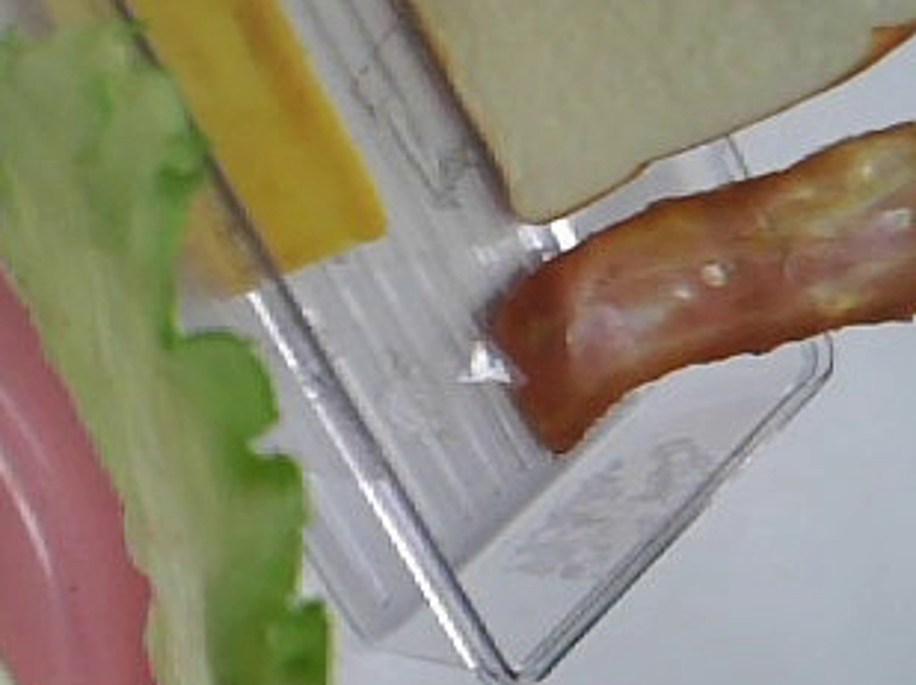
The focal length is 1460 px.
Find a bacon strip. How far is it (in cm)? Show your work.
Location: (864, 229)
Edges: (705, 195), (763, 347)
Size in pixels = sqrt((763 - 705)**2 + (347 - 195)**2) = 163 px
Real size ~ 4.0 cm
Distance = focal length * real size / size in pixels = 1460 * 4.0 / 163 = 35.8 cm
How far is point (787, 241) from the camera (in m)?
0.347
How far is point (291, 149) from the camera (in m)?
0.253
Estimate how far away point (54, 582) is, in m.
0.287
